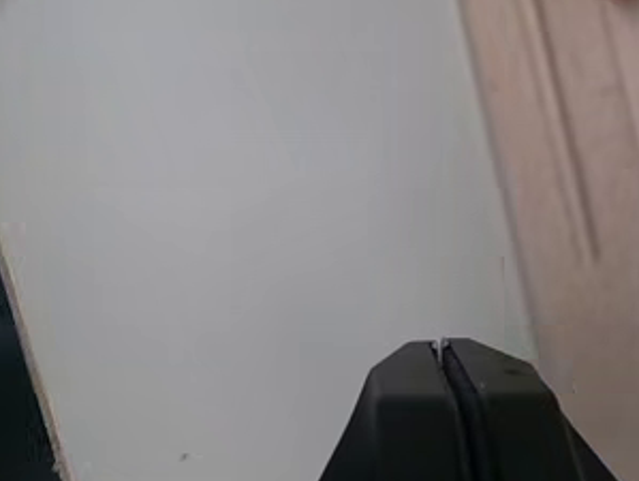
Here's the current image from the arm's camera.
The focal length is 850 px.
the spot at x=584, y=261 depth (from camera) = 0.12 metres
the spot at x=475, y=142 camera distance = 0.13 metres
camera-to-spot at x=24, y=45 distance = 0.14 metres
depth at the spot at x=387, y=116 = 0.13 metres
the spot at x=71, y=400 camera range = 0.13 metres
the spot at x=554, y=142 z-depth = 0.12 metres
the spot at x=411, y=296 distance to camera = 0.12 metres
